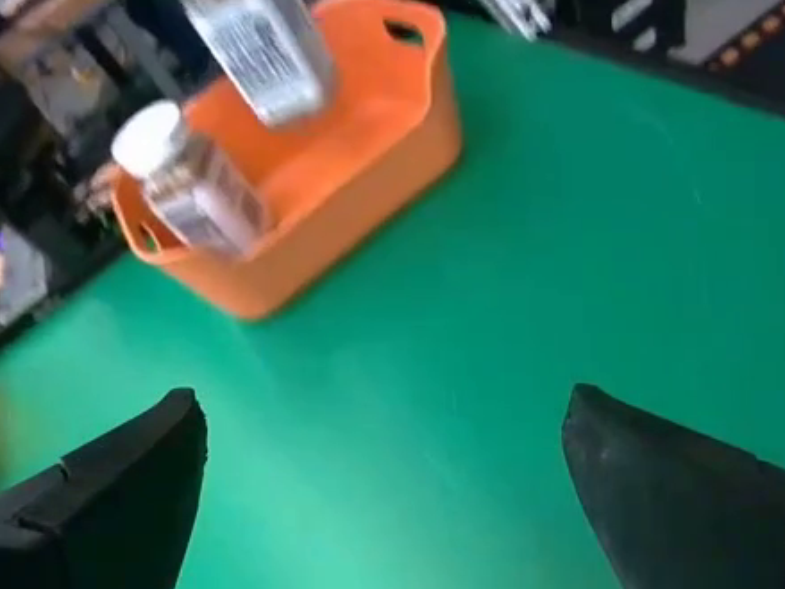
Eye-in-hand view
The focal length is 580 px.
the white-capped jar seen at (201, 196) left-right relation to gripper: Left.
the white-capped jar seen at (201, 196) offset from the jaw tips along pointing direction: 9 inches.
